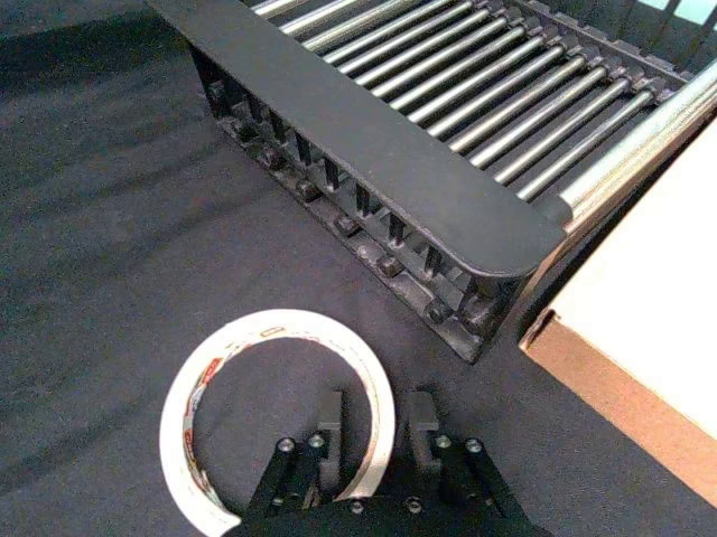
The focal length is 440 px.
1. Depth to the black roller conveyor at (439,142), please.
14.2 centimetres
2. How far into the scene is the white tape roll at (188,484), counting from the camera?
16.1 centimetres
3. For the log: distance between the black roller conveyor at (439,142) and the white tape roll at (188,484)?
15.1 centimetres
